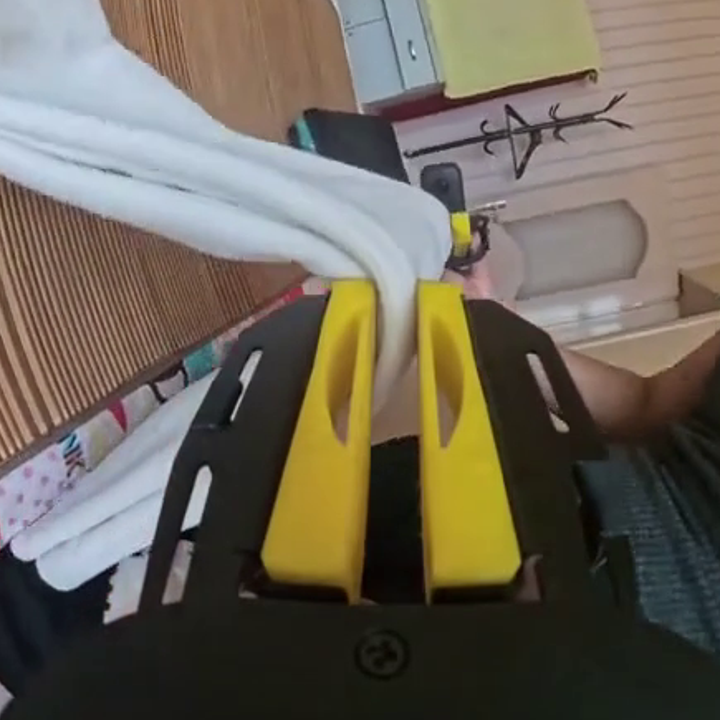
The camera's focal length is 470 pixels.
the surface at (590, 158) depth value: 2.25 m
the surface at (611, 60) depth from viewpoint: 1.98 m
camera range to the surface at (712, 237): 2.25 m
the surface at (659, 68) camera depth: 1.93 m
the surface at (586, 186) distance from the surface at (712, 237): 0.91 m
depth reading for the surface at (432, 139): 2.40 m
